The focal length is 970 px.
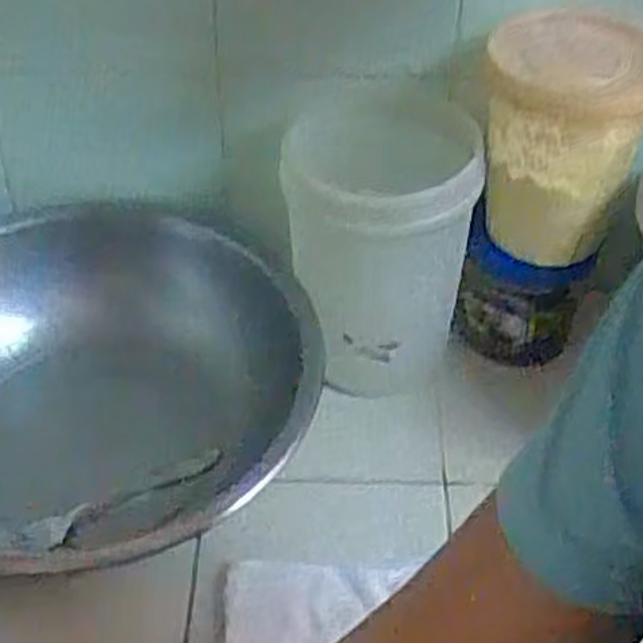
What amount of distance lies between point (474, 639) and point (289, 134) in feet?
1.769

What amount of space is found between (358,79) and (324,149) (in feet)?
0.301

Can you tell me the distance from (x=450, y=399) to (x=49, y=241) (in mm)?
394

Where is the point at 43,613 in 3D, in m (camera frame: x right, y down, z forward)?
(-0.203, 0.214, 0.716)

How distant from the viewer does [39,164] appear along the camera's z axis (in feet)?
3.040

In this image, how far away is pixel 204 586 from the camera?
734mm

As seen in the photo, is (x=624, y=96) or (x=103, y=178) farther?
(x=103, y=178)

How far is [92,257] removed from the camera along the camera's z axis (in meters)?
0.897

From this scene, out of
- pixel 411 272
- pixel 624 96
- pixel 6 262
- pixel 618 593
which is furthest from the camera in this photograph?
pixel 6 262

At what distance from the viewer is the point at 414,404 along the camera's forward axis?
2.918 ft

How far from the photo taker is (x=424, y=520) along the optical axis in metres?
0.807

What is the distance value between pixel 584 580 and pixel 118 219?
0.665 metres

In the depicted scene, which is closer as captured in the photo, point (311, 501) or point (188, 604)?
point (188, 604)

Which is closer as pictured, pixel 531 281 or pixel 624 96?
pixel 624 96

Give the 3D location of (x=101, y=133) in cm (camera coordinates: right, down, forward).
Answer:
(-19.6, -16.8, 87.1)

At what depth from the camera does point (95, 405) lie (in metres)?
0.933

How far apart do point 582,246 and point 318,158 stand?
248 millimetres

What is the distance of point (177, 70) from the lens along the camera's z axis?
0.759 meters

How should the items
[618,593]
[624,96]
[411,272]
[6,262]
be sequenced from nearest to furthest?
[618,593], [624,96], [411,272], [6,262]

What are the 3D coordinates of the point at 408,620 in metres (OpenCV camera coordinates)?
(0.036, 0.124, 0.401)

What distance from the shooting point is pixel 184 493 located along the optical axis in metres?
0.811

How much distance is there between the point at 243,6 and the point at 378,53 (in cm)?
14.3

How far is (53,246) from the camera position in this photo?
0.891 metres
